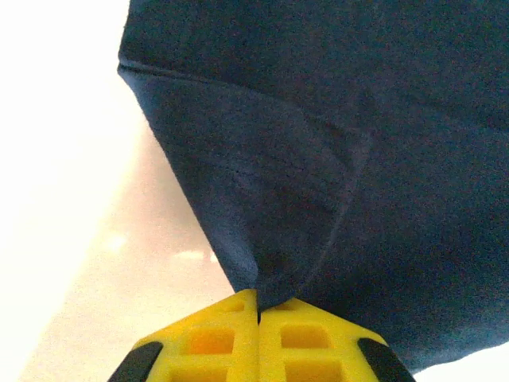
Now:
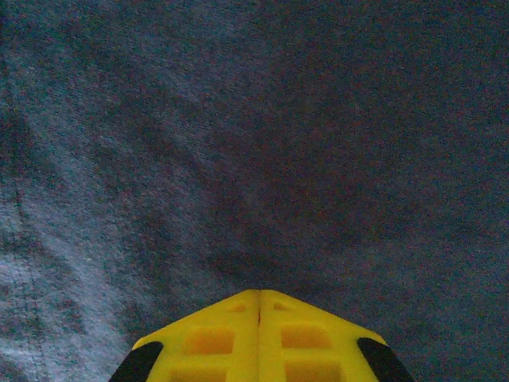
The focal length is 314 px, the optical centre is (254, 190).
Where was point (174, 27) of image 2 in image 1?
out of view
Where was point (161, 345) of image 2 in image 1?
on the gripper
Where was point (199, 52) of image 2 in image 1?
out of view
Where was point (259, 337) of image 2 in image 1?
on the gripper
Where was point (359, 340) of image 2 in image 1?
on the gripper
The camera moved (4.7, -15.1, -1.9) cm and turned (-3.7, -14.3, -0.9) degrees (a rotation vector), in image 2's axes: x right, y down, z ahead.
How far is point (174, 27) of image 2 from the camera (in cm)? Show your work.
Same point in image 1: out of view, so can't triangulate
Depth ≈ 8.1 cm
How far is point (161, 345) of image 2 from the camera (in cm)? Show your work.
Same point in image 1: it moves with the camera, so can't triangulate
Depth ≈ 6.2 cm
